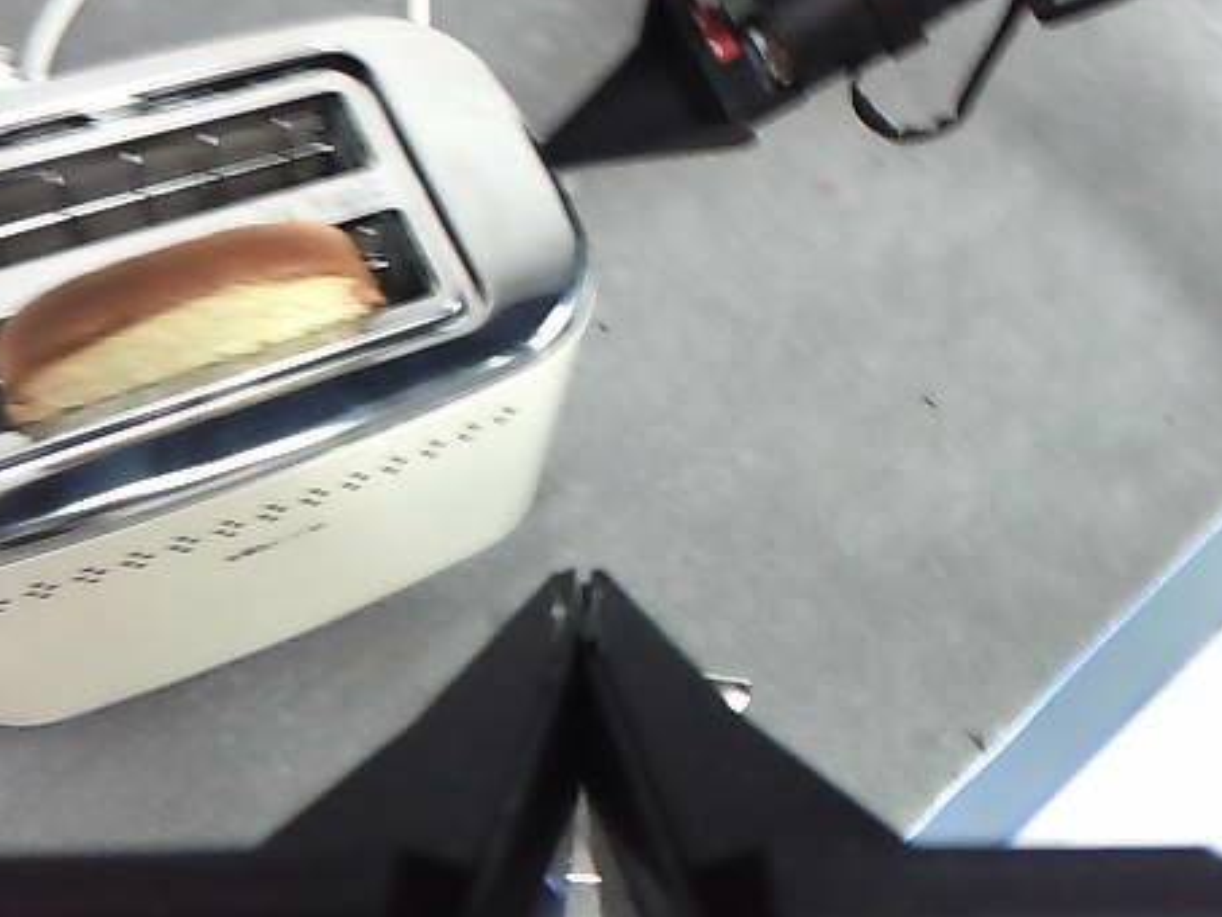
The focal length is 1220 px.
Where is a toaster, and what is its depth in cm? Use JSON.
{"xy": [57, 570], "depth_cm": 34.0}
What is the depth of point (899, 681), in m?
0.528
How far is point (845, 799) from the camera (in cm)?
8.5
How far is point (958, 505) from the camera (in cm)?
57.4
